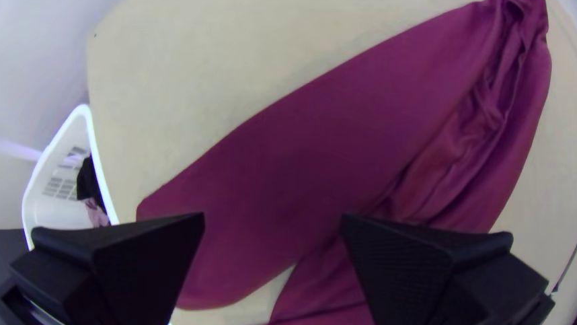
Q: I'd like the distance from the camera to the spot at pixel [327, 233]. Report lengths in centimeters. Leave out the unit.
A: 15.1
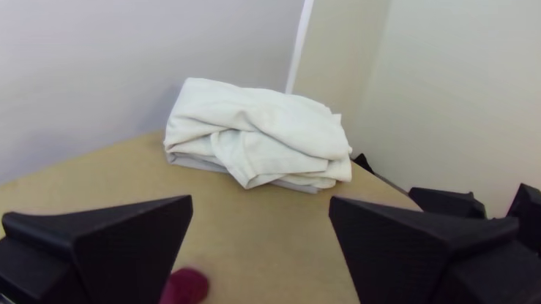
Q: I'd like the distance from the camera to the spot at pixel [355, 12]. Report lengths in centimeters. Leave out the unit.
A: 98.4
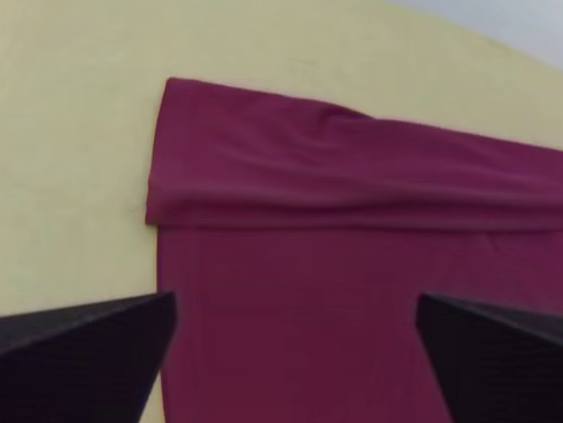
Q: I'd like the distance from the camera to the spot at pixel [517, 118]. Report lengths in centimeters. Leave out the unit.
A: 41.4
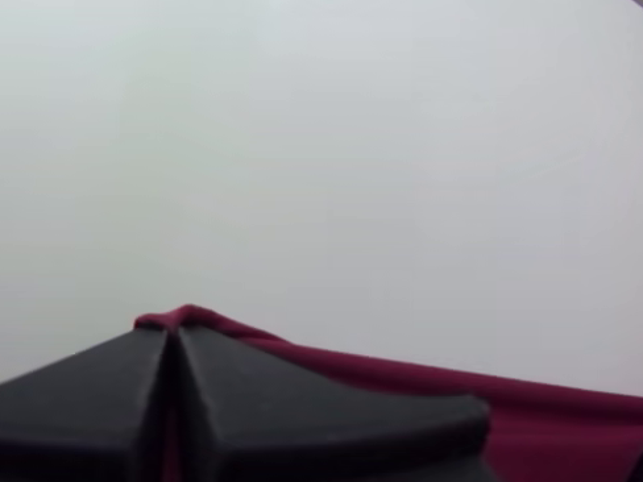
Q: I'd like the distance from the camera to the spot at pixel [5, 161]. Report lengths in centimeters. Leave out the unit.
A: 38.4
